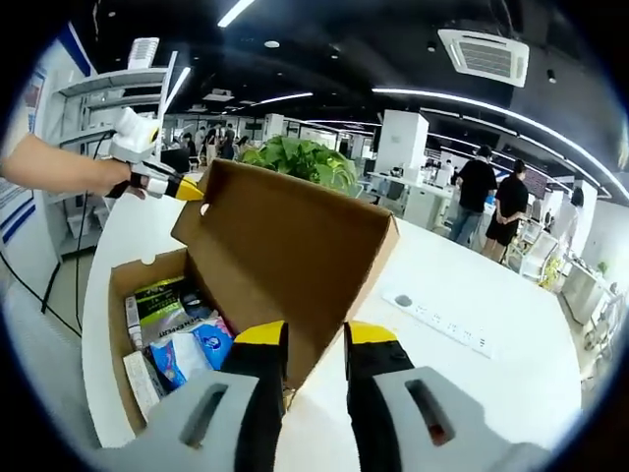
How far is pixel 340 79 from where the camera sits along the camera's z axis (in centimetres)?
344.4

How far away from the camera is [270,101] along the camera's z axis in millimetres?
5336

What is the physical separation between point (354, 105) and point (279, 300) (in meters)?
6.072

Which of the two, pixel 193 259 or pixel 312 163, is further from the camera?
pixel 312 163

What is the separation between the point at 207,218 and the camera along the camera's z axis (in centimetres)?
28.4

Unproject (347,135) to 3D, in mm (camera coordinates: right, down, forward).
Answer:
(1006, -2963, 5787)

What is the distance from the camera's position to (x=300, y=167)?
0.575 meters

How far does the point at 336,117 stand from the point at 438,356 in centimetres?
642.4

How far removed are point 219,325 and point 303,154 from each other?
490mm

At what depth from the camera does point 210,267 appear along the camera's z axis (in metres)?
0.251

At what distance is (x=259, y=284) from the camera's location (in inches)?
7.74

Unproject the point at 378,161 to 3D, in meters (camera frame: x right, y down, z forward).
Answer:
(1.752, -1.918, 5.221)

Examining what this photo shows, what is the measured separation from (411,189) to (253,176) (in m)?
3.034

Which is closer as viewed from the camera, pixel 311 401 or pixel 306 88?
pixel 311 401

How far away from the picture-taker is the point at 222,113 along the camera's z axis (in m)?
5.459

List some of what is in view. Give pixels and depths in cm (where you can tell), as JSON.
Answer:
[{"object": "lid", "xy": [285, 256], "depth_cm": 18.7}, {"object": "box", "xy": [118, 335]}, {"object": "green-black packet", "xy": [157, 299], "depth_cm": 24.7}, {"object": "white power strip", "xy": [437, 319], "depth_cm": 34.7}]

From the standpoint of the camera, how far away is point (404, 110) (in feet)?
14.644
